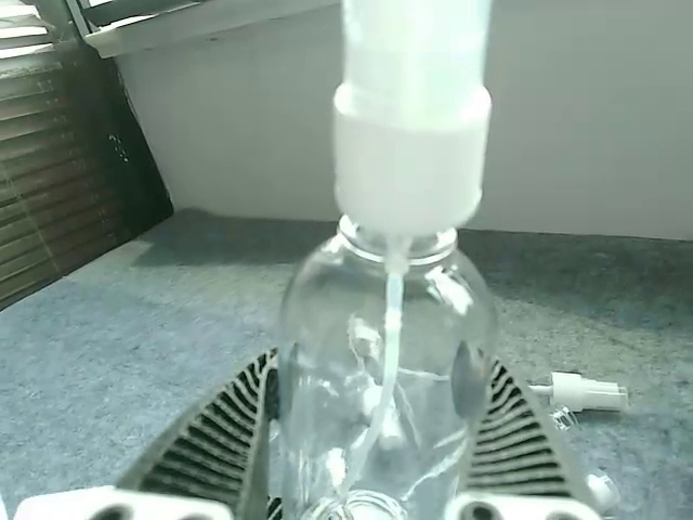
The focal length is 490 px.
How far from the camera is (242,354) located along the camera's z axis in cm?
40.5

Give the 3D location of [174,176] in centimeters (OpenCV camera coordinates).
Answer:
(-28.1, -13.0, 74.8)

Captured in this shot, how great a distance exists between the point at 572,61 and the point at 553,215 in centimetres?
13.9

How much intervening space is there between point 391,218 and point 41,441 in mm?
410

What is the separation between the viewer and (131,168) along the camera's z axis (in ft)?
2.356

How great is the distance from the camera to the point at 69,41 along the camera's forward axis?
0.627 meters

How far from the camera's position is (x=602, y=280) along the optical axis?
0.388 m

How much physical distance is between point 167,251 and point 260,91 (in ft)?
0.759

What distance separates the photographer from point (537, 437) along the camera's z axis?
3.53 inches

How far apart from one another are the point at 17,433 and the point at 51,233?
34.0 cm

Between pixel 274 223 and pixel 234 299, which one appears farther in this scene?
pixel 274 223

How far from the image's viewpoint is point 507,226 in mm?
498

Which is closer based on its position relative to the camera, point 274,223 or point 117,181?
point 274,223

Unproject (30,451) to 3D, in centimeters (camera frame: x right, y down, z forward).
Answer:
(-24.3, 14.1, 36.1)

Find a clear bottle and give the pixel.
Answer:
(384, 359)

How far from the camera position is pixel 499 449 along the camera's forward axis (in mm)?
90

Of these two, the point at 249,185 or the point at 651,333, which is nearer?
the point at 651,333

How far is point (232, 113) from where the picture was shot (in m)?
0.615
